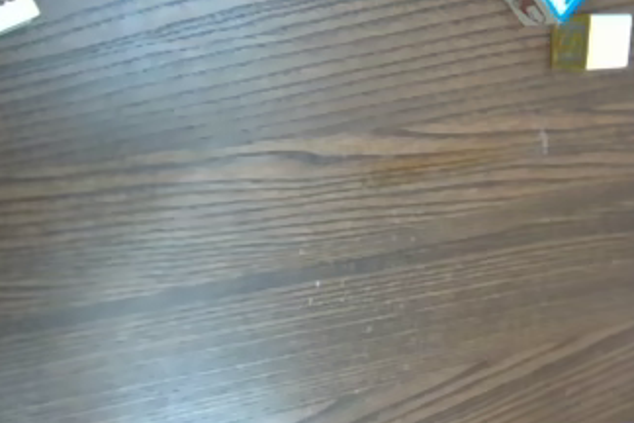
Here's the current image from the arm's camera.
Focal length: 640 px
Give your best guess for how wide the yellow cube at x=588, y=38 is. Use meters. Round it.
approximately 0.03 m

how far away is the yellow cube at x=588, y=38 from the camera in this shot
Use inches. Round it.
approximately 14 in

